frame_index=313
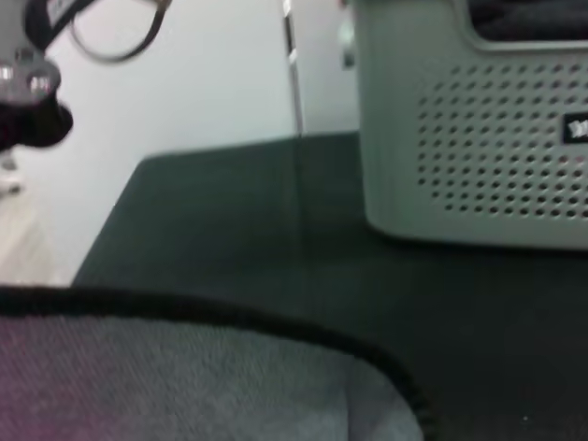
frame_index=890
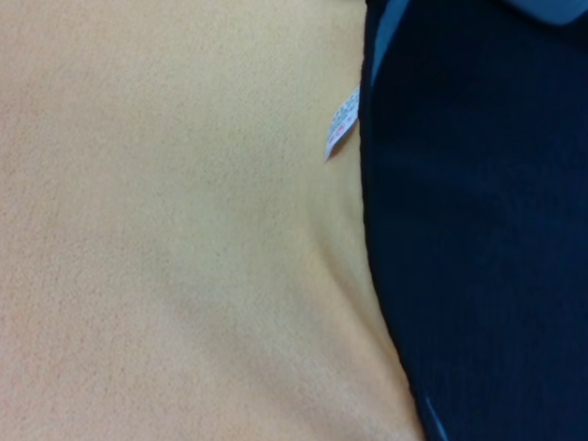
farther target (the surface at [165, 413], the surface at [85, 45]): the surface at [85, 45]
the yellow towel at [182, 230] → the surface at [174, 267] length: 17 mm
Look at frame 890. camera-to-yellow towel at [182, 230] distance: 238 mm
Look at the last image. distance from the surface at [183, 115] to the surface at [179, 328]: 98 mm
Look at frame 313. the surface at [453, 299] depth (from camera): 383 mm
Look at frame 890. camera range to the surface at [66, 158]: 232 mm
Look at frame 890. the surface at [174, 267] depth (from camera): 230 mm
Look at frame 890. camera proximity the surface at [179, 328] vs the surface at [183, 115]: the surface at [179, 328]
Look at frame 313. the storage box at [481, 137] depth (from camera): 384 mm
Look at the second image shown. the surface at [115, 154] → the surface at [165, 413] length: 107 mm
